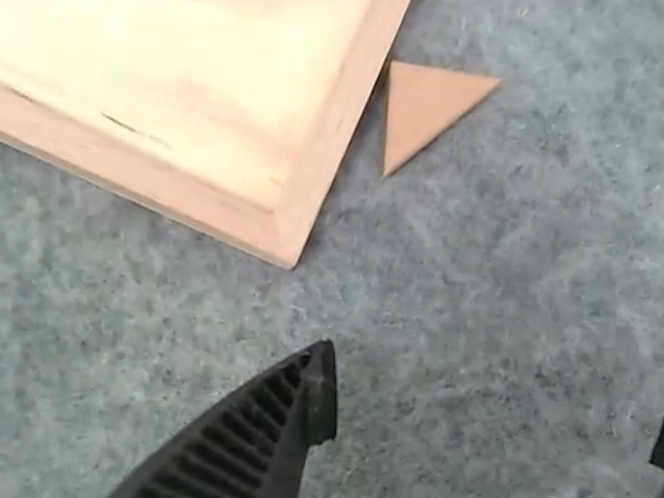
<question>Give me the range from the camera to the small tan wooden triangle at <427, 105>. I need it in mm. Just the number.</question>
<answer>188</answer>
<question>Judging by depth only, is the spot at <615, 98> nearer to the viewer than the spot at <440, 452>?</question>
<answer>nope</answer>
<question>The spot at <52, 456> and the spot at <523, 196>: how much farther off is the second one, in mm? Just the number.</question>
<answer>42</answer>
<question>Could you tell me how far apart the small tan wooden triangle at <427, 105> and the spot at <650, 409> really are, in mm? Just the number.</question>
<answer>121</answer>
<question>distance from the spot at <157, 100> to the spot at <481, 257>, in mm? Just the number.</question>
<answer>101</answer>
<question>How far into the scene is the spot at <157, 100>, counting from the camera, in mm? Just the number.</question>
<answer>172</answer>
